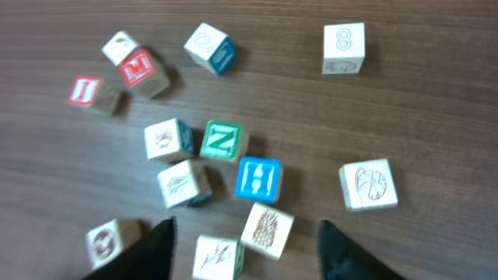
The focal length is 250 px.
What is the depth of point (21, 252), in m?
0.257
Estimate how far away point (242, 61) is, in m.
0.248
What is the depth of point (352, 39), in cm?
19.6
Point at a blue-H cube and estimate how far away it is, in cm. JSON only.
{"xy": [260, 170], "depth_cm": 18.9}
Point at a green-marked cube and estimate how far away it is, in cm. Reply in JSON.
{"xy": [226, 141], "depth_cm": 20.0}
